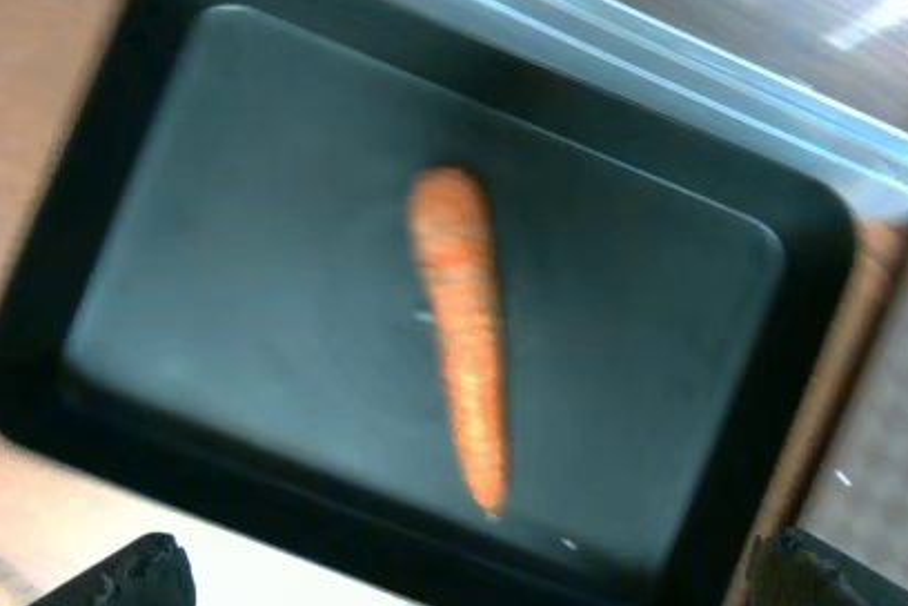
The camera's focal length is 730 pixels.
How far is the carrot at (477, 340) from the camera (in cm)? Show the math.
True size ≈ 2.3 cm
Edges: (439, 348), (500, 336)
Size in pixels = sqrt((500 - 439)^2 + (348 - 336)^2) = 62 px
Distance = focal length * true size / size in pixels = 730 * 2.3 / 62 = 27.1 cm
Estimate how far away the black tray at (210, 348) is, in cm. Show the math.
True size ≈ 27.0 cm
Edges: (60, 163), (774, 456)
Size in pixels = sqrt((774 - 60)^2 + (456 - 163)^2) = 772 px
Distance = focal length * true size / size in pixels = 730 * 27.0 / 772 = 25.5 cm
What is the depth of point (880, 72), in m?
0.291
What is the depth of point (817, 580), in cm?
7.9
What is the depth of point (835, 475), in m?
0.291
